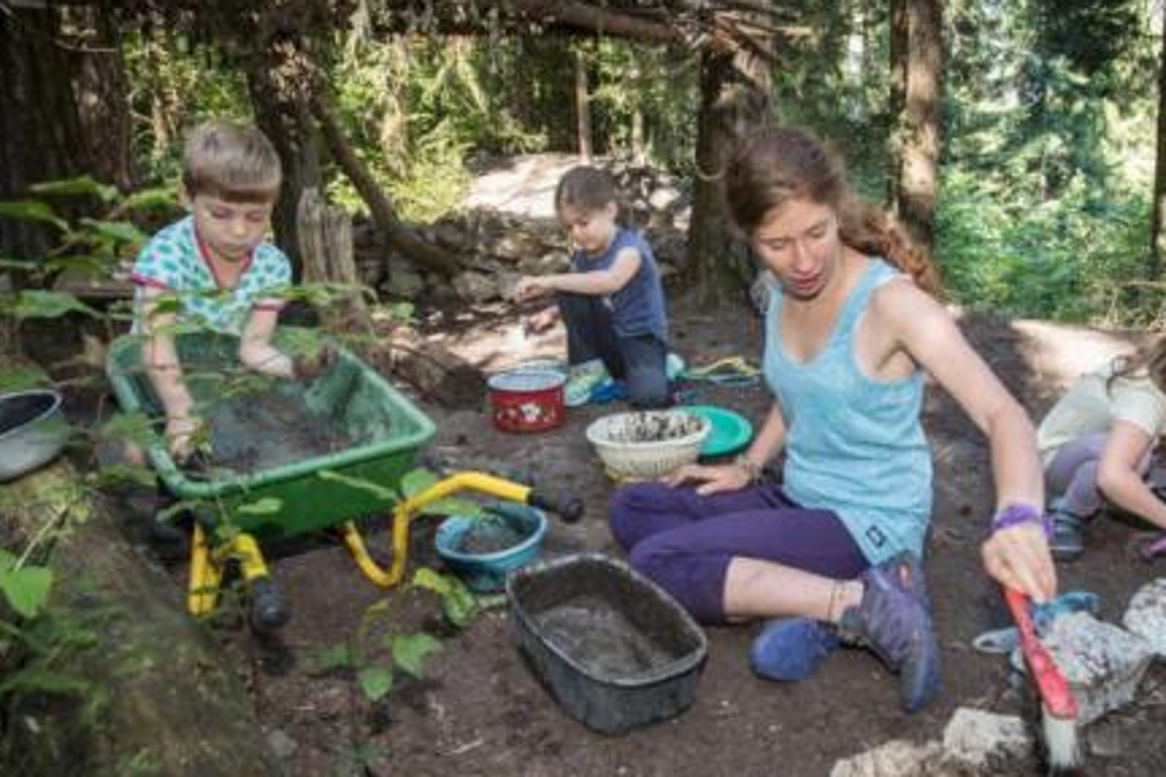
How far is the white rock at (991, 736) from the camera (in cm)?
224.8
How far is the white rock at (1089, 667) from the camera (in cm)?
245.1
